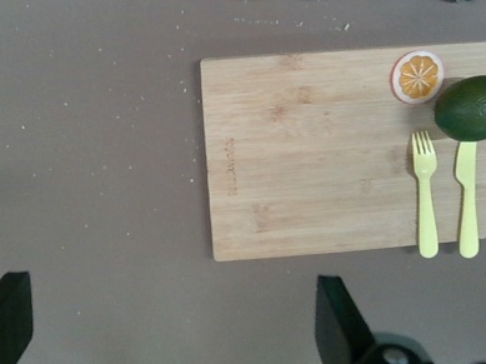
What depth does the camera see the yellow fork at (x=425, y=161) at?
Roughly 0.531 meters from the viewpoint.
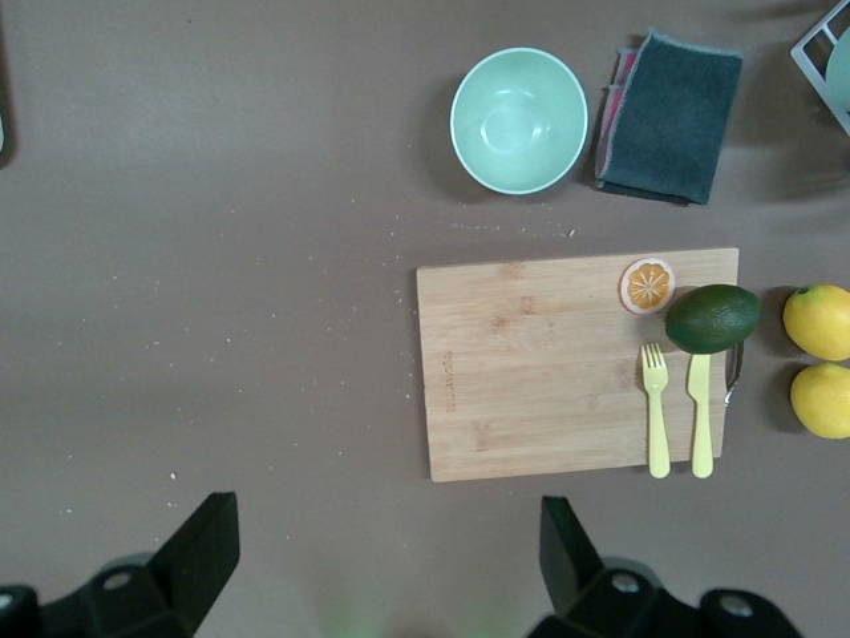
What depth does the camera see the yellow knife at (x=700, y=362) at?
Roughly 0.538 meters from the viewpoint.
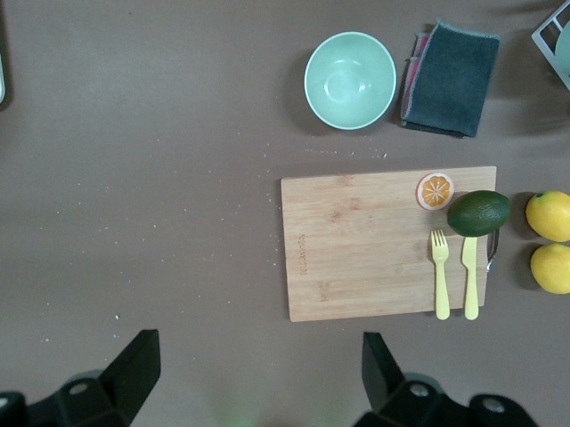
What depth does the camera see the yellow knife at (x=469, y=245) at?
Roughly 0.541 meters from the viewpoint.
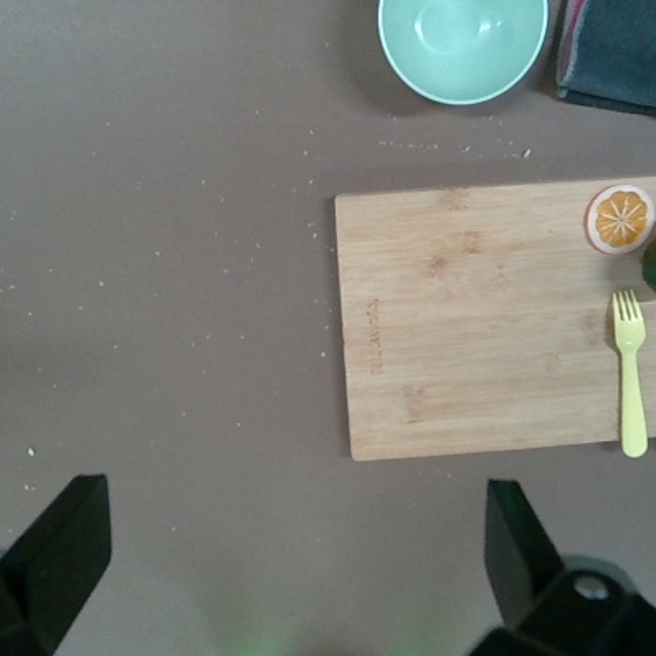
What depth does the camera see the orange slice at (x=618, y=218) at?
Roughly 0.519 meters from the viewpoint.
